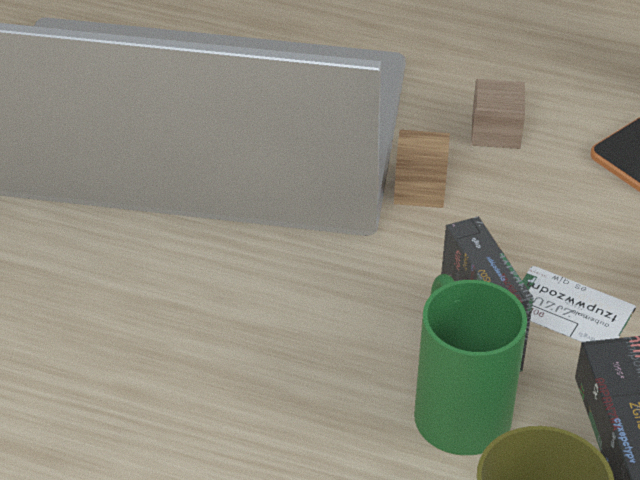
Q: Between point [139, 25] and the mug located at [467, 381], which is at greater depth?
A: the mug located at [467, 381]
B: point [139, 25]
A: B
Q: the card located at [575, 307] further than 0.7 metres from cam
A: Yes
B: No
A: A
Q: At what distance from the camera does the laptop located at [197, 124] appear?
A: 2.57 metres
B: 1.18 metres
C: 12.12 metres
D: 5.58 metres
A: B
Q: The block located at [421, 168] from the card located at [575, 307], distance?
A: 0.16 metres
B: 0.08 metres
C: 0.04 metres
A: A
Q: Give the 3D distance separating the laptop located at [197, 124] and point [7, 250].
A: 0.06 metres
B: 0.19 metres
C: 0.36 metres
D: 0.10 metres
A: B
